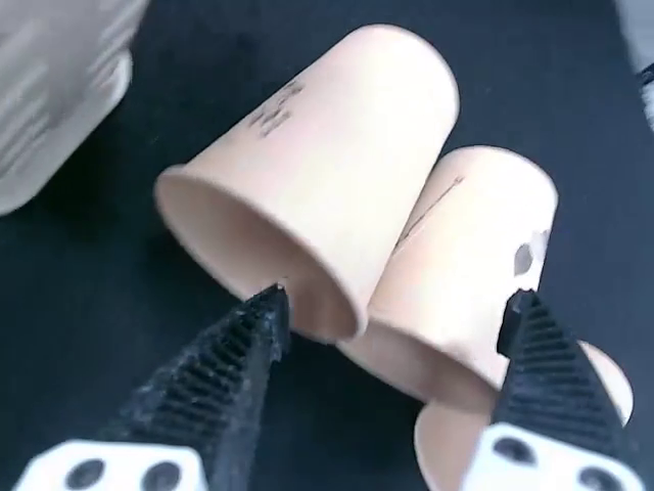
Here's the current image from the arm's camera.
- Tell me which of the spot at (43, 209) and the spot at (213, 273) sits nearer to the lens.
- The spot at (43, 209)
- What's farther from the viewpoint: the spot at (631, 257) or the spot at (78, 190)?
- The spot at (631, 257)
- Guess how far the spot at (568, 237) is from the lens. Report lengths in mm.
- Around 294 mm
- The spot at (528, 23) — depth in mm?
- Around 273 mm
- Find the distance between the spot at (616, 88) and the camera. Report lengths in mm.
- Around 323 mm
